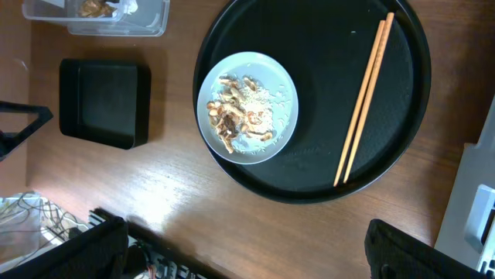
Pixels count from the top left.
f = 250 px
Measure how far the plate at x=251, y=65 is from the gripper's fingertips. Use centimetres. 36.9
